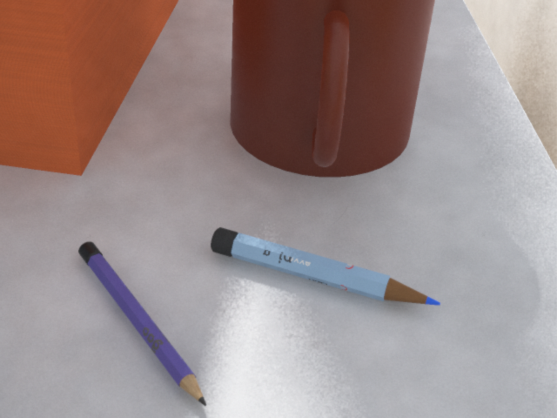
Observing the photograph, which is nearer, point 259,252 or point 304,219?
point 259,252

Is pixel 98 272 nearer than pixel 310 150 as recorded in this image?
Yes

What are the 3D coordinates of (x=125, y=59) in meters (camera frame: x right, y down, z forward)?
(-0.077, -0.075, 0.421)

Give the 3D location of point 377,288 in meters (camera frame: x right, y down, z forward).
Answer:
(0.038, 0.030, 0.319)

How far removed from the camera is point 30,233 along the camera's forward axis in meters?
0.34

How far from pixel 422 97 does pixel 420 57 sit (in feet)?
0.24

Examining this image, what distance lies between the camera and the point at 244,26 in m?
0.36

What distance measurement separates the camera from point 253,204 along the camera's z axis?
367mm

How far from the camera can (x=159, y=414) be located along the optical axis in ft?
0.91

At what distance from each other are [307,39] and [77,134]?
0.11 metres

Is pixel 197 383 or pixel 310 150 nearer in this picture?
pixel 197 383

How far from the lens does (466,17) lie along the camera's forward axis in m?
0.52

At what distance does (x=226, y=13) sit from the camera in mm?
509

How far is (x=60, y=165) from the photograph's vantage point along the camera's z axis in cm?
37.4

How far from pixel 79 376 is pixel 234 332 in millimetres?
57

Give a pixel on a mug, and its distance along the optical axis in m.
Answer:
(292, 81), 0.358 m

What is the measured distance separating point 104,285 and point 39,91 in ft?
0.30

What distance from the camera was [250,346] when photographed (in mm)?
303
